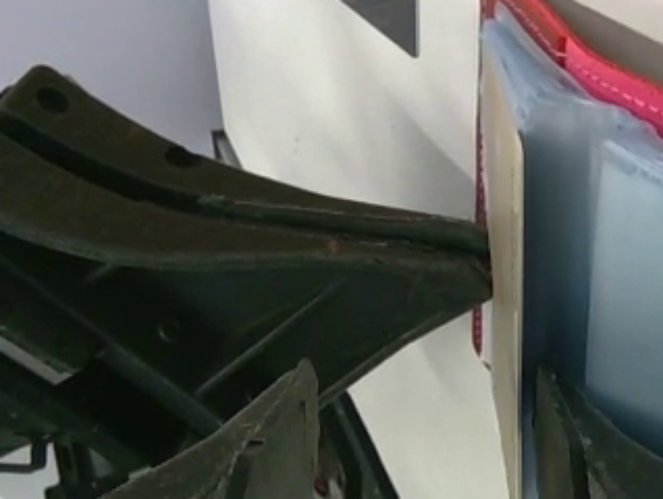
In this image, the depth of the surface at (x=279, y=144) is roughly 46.5 cm.
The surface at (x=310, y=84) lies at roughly 36.5 cm from the camera.
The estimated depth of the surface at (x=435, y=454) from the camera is 29.4 cm.
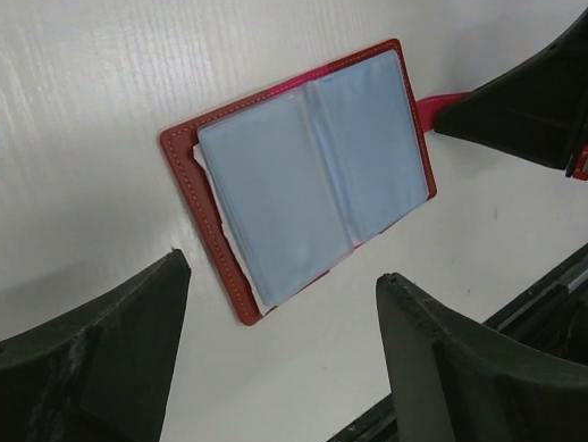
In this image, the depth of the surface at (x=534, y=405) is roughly 5.2 cm.
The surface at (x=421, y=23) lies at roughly 27.9 cm from the camera.
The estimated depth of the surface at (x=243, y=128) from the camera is 20.6 cm.
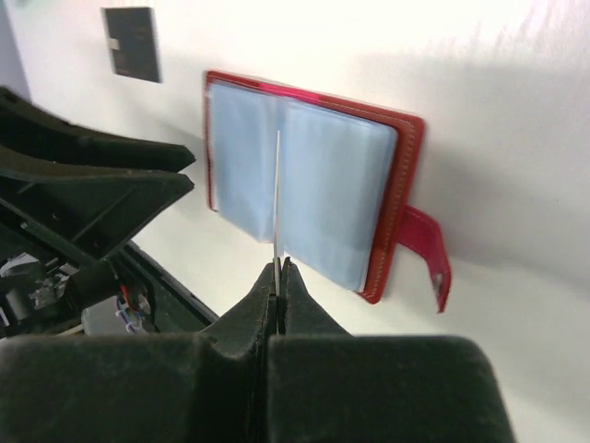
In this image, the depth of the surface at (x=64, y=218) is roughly 21.7 cm.
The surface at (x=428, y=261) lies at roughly 16.9 cm from the camera.
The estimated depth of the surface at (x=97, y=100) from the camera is 38.8 cm.
